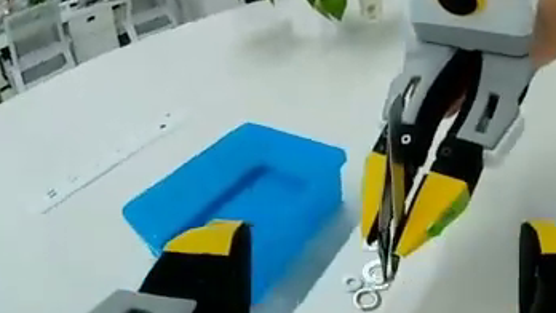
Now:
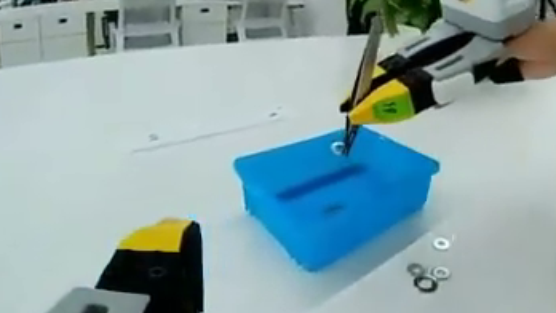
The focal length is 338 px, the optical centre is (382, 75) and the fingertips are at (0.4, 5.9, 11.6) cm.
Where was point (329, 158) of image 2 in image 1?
[226, 170]
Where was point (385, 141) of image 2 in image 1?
[280, 135]
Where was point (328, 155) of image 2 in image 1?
[223, 167]
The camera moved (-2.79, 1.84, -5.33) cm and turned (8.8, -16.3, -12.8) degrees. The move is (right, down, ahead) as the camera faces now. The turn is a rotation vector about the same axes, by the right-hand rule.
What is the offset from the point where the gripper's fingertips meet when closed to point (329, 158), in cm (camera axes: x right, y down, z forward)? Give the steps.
In image 1: (226, 170)
Lens distortion: significant, but it mostly cancels in the depth
Without the rotation = (226, 170) rotated by (-8.8, 16.3, 12.8) degrees = (305, 191)
Disparity in y = 191 - 158 = 33 px
Pixels from centre = 191 - 75 = 116 px
Depth = (focal length × move down - pixels from centre × move ahead) / disparity = (338 × 1.84 - 116 × (-5.33)) / 33 = (621.92 - (-618.28)) / 33 = 1240.2 / 33 = 37.6 cm
Right of the camera ≈ -6.0 cm
Down from the camera ≈ 9.6 cm
Offset = (right, down, depth) - fingertips = (-6.0, 9.6, 37.6) - (0.4, 5.9, 11.6) = (-6.4, 3.7, 26.0) cm
Between the fingers? no
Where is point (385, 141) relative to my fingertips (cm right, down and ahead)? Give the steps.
In image 1: (280, 135)
Lens distortion: small
Without the rotation = (280, 135) rotated by (-8.8, 16.3, 12.8) degrees = (361, 172)
Disparity in y = 172 - 141 = 31 px
Pixels from centre = 172 - 75 = 97 px
Depth = (focal length × move down - pixels from centre × move ahead) / disparity = (338 × 1.84 - 97 × (-5.33)) / 31 = (621.92 - (-517.01)) / 31 = 1138.93 / 31 = 36.7 cm
Right of the camera = (x - centre x) × depth / focal length = (385 - 382) × 36.7 / 338 = 0.3 cm
Down from the camera = (y - centre y) × depth / focal length = (141 - 75) × 36.7 / 338 = 7.2 cm
Offset = (right, down, depth) - fingertips = (0.3, 7.2, 36.7) - (0.4, 5.9, 11.6) = (-0.1, 1.3, 25.1) cm
Between the fingers? no
